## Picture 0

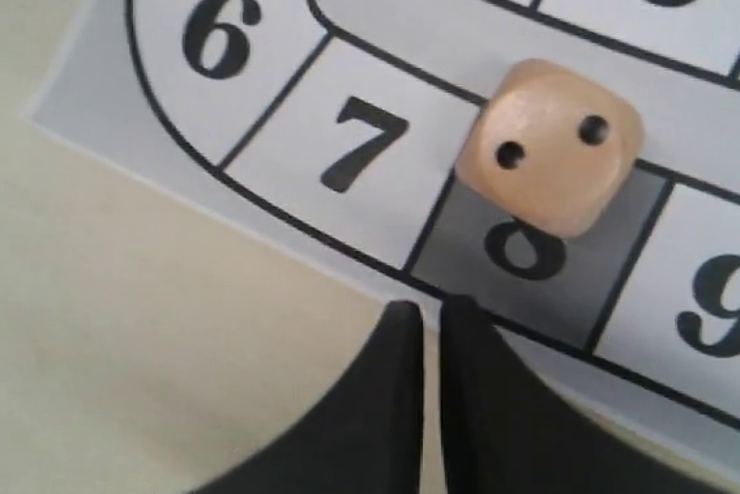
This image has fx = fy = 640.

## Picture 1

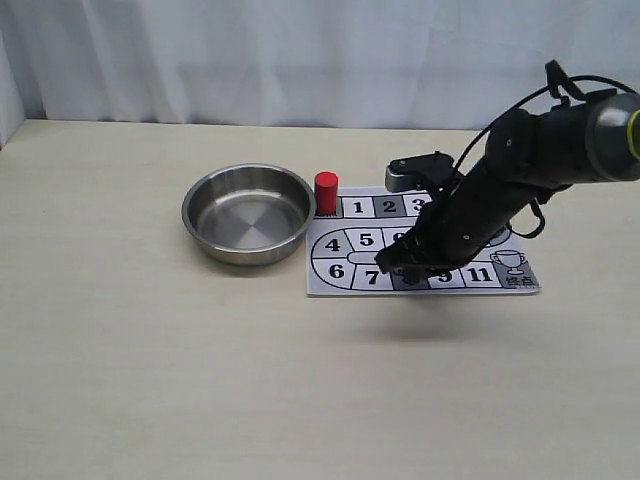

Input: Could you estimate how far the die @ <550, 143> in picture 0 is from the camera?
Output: ~4.8 in
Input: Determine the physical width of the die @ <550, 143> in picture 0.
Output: ~1.2 in
